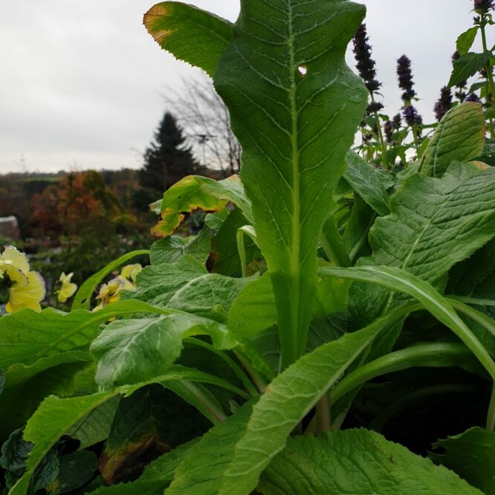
From this photo, how wide is the small green leaflet located at <455, 139> in centimeters? -> 5.0 centimetres
how wide would u say the green plant stem located at <403, 363> is
Use centimeters. -> 1.5 centimetres
Depth of the small green leaflet located at <455, 139> from the viewer in centimeters? -> 74.9 centimetres
From this vantage point, how far off is the green plant stem located at <403, 363> in centimeters? -> 58.2 centimetres
